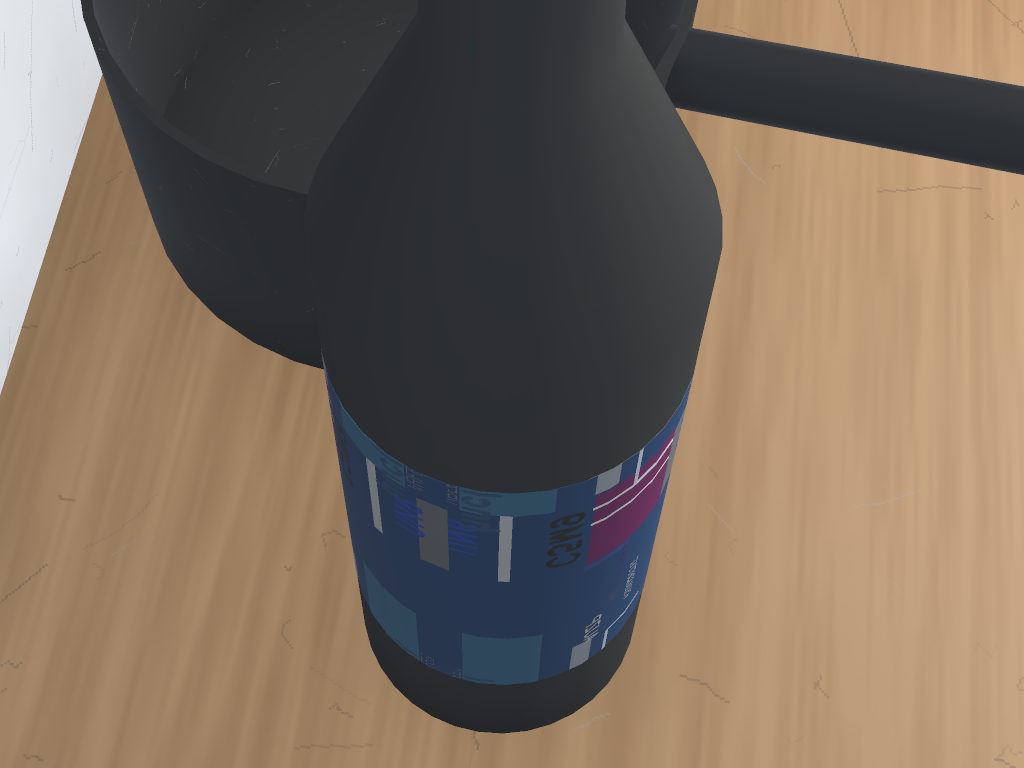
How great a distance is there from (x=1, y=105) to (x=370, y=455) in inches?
7.99

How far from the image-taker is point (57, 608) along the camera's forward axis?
0.461 meters

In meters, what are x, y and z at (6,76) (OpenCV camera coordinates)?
(-0.142, -0.086, 0.467)

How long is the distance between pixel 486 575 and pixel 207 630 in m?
0.136

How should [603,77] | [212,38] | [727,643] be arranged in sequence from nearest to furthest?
1. [603,77]
2. [727,643]
3. [212,38]

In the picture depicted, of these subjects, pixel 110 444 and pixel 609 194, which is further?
pixel 110 444

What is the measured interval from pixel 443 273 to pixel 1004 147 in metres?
0.201

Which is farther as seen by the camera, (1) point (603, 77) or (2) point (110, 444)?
(2) point (110, 444)

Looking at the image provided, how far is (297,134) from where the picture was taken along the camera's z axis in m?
0.537

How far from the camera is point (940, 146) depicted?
1.383 feet

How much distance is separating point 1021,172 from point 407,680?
20.4 cm

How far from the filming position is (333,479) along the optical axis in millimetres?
481

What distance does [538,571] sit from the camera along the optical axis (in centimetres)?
34.9

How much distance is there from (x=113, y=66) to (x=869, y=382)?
237 millimetres

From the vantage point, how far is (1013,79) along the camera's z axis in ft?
1.834

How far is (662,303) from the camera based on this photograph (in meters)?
0.283

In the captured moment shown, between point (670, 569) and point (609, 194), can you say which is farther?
point (670, 569)

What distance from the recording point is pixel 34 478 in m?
0.480

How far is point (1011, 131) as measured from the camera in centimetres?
41.2

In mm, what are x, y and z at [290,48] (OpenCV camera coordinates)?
(-74, -112, 554)

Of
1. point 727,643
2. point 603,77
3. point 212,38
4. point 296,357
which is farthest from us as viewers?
point 212,38

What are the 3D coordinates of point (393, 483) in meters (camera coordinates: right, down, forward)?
(-0.023, 0.020, 0.328)

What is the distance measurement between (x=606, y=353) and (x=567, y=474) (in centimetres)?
3.8
